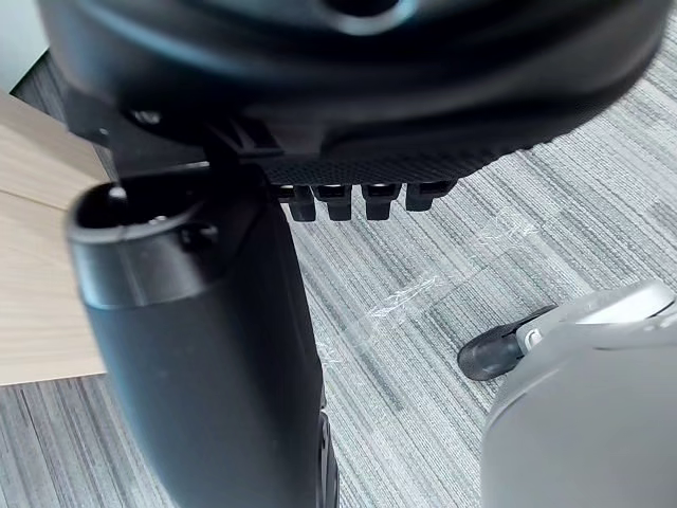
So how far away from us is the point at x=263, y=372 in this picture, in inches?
2 inches
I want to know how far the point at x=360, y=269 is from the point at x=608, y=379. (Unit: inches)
19 inches
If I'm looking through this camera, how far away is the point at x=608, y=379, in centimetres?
16 centimetres
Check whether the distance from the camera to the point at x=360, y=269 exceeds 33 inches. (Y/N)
N
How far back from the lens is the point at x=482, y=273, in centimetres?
57 centimetres
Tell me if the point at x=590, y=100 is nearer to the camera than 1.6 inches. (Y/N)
N
